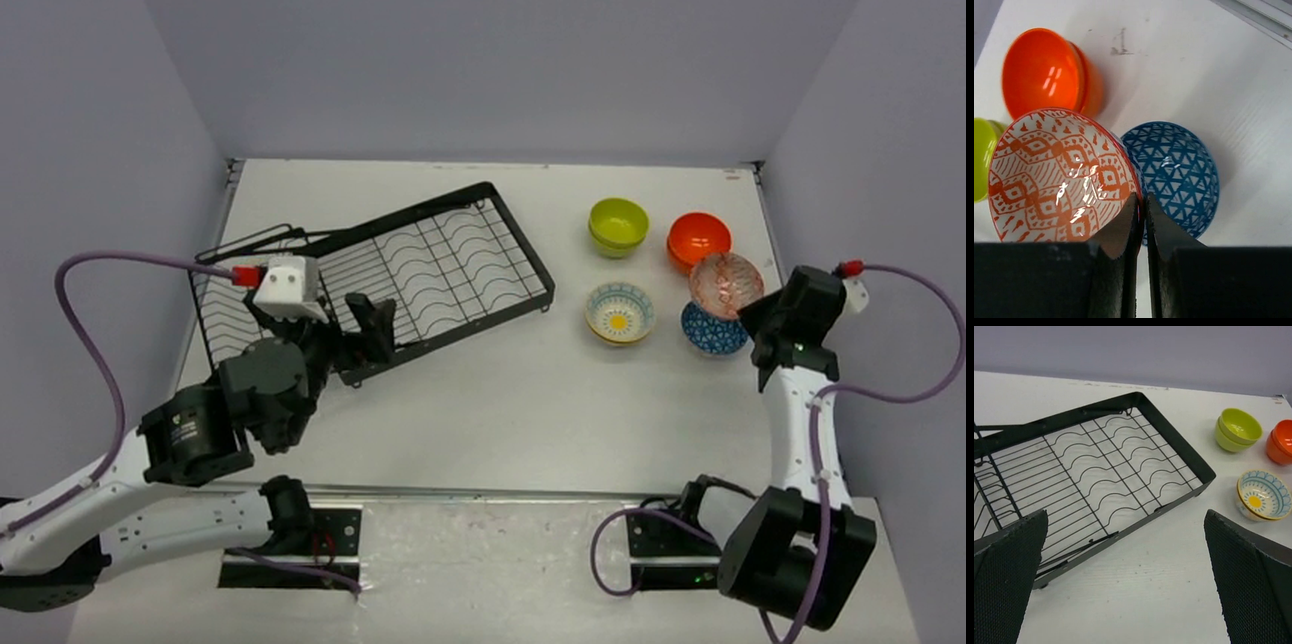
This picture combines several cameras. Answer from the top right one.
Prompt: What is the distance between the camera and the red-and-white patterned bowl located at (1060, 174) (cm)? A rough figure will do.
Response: 19 cm.

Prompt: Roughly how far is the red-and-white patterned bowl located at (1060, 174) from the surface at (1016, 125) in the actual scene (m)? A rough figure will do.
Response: 0.04 m.

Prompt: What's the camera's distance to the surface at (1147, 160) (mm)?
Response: 251 mm.

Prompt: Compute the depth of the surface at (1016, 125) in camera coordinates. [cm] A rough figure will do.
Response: 17 cm.

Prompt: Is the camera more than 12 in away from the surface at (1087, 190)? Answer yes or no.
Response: No.

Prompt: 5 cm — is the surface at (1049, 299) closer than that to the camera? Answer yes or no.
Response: Yes.

